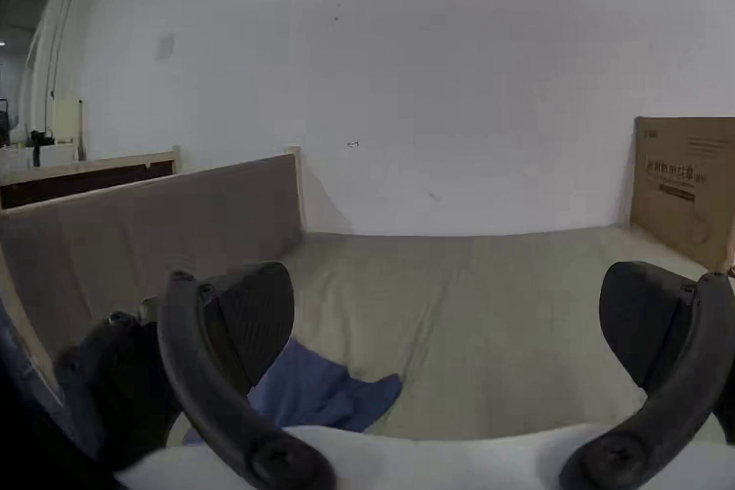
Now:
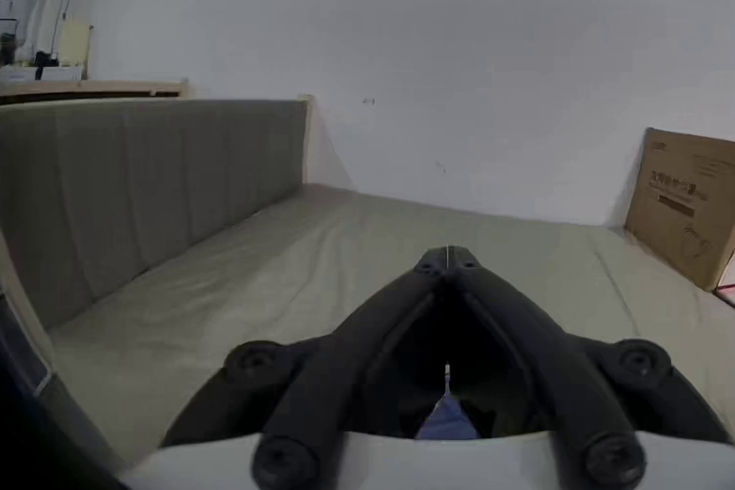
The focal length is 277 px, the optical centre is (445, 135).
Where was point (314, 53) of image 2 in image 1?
[292, 106]
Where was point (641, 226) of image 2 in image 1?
[646, 219]
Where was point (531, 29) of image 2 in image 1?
[498, 44]
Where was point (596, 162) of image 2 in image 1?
[589, 163]
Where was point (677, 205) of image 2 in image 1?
[678, 191]
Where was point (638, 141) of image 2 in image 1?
[630, 132]
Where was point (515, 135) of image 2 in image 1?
[501, 153]
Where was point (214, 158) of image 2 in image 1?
[210, 227]
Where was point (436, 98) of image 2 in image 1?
[417, 131]
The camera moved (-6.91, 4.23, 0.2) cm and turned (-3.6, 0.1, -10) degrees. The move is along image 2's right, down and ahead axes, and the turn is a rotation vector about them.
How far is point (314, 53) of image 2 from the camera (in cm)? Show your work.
In image 1: (292, 106)
Lens distortion: too large to triangulate
Depth ~ 109.5 cm
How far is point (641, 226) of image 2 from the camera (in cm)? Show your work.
In image 1: (646, 219)
Lens distortion: too large to triangulate
Depth ~ 101.0 cm
